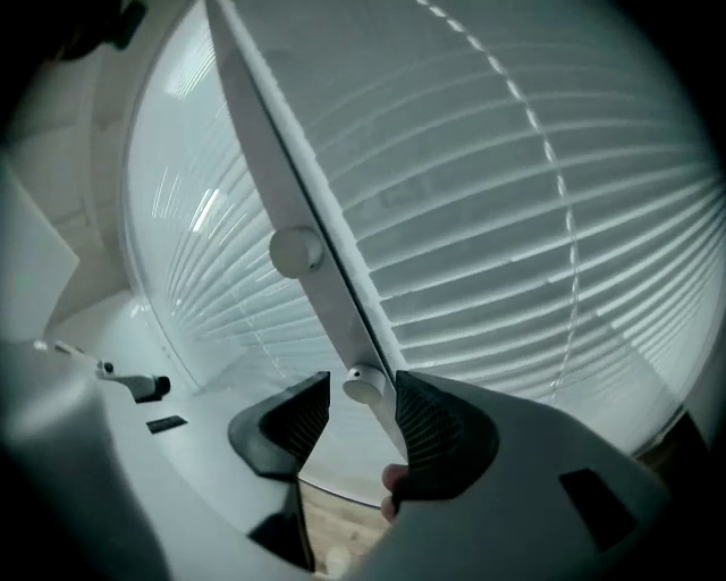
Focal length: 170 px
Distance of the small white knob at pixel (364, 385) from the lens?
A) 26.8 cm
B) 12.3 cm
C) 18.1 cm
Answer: B
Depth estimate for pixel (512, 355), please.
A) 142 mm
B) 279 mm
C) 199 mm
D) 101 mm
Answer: D
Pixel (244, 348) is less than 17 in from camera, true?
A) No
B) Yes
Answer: B
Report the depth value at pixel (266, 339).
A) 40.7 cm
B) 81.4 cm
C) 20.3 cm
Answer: C
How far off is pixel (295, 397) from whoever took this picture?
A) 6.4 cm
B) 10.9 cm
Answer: A
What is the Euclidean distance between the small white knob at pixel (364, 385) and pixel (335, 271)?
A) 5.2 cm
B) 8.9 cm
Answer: B
